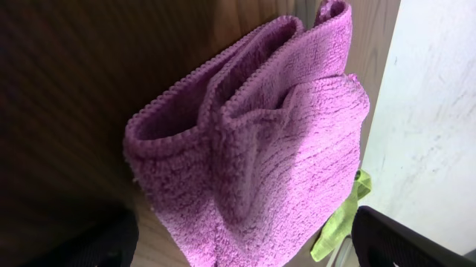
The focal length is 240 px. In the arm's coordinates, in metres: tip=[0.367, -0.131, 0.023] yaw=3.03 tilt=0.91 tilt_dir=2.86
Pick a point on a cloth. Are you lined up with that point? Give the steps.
Cloth: at (259, 148)
Going straight down, the gripper lands at: (236, 219)
Offset right in the image ≈ 0.016 m
Offset up in the image ≈ 0.024 m
Image right, in the arm's axes = (cos(yaw), sin(yaw)) = (cos(3.03), sin(3.03)) = (-0.994, 0.111)
Image up, in the arm's axes = (-sin(yaw), cos(yaw)) = (-0.111, -0.994)
Move = offset right × image right + offset up × image up = 0.016 × (-0.994, 0.111) + 0.024 × (-0.111, -0.994) = (-0.019, -0.022) m
Target = tip + move = (0.367, -0.131) + (-0.019, -0.022) = (0.348, -0.153) m
Length of the move = √((-0.019)² + (-0.022)²) = 0.029 m
Lined up (within 0.02 m)? 0.029 ≥ 0.02, so no
